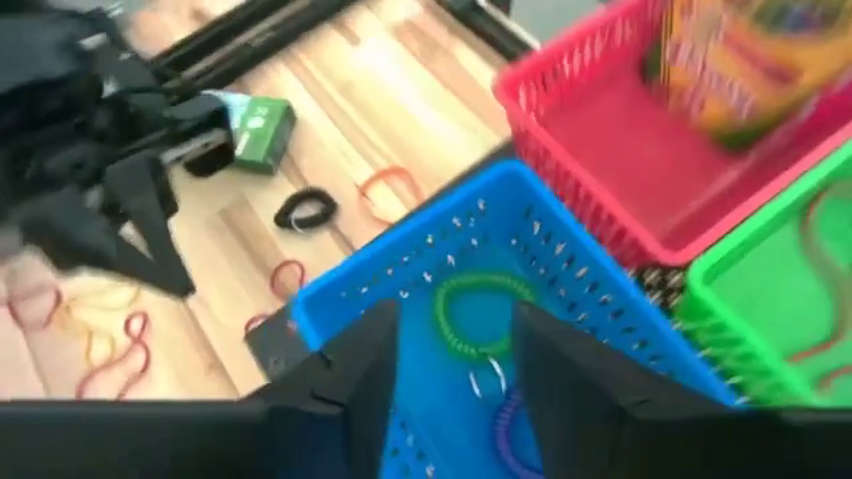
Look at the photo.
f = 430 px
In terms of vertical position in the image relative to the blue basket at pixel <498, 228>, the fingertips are further down.
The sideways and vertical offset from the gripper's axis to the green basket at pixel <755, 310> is 6 inches to the right and 2 inches down.
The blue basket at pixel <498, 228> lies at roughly 8 inches from the camera.
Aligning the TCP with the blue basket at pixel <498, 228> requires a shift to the right.
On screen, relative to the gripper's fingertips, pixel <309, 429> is lower.
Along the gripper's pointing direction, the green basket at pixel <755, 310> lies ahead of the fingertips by 3 inches.
